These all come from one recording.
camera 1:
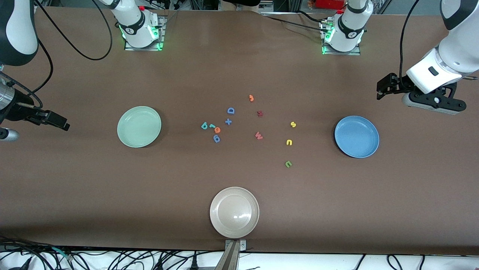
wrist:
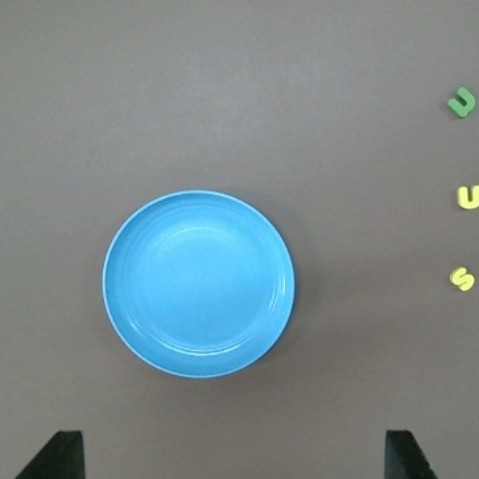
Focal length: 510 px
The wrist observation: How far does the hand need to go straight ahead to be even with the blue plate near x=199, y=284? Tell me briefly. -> Roughly 38.1 cm.
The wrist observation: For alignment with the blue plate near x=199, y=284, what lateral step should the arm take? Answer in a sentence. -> It's 6.3 cm left.
